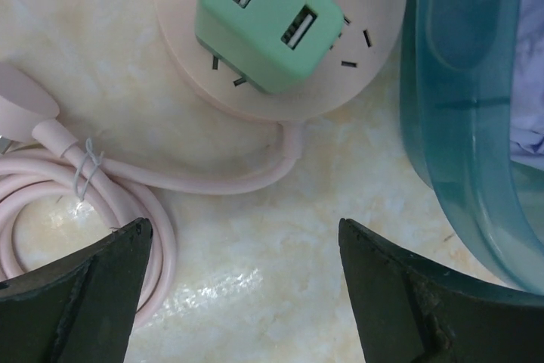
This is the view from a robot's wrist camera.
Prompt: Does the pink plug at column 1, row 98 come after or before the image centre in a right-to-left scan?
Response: After.

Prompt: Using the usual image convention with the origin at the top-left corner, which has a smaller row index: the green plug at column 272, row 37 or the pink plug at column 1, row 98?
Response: The green plug.

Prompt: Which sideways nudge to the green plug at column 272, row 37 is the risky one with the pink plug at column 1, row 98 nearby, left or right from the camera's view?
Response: Left.

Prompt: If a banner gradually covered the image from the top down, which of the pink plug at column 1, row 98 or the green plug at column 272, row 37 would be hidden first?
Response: The green plug.

